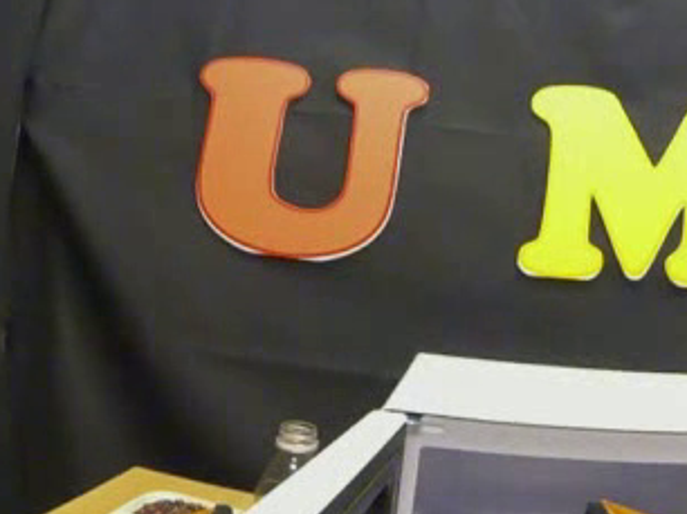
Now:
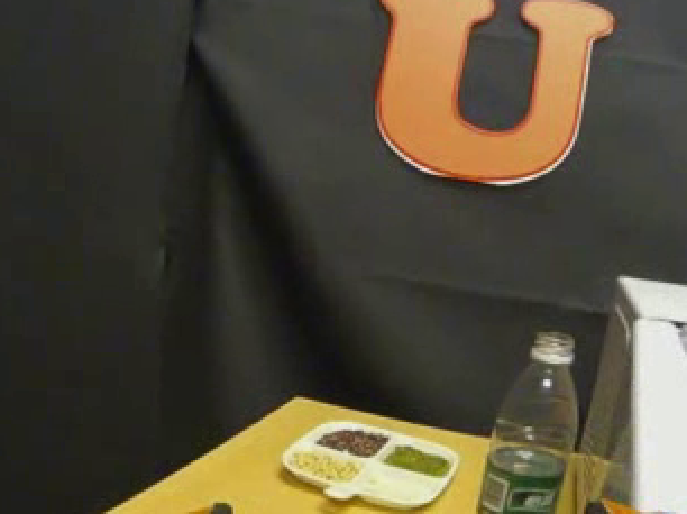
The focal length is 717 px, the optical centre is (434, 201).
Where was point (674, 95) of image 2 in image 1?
[493, 162]
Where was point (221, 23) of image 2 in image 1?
[50, 108]
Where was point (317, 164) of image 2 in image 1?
[140, 243]
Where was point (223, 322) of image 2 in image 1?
[66, 394]
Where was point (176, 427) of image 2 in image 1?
[30, 492]
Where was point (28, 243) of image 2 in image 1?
out of view
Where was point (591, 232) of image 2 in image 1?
[409, 304]
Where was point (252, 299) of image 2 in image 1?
[91, 374]
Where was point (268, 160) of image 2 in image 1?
[94, 240]
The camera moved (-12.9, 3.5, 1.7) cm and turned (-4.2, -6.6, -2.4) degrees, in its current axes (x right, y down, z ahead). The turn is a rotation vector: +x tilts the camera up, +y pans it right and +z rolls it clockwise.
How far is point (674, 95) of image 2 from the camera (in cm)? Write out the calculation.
Match in image 1: (493, 162)
Lens distortion: too large to triangulate
Depth ~ 88.3 cm
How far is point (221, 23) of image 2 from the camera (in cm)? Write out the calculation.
Match in image 1: (50, 108)
Lens distortion: too large to triangulate
Depth ~ 89.5 cm
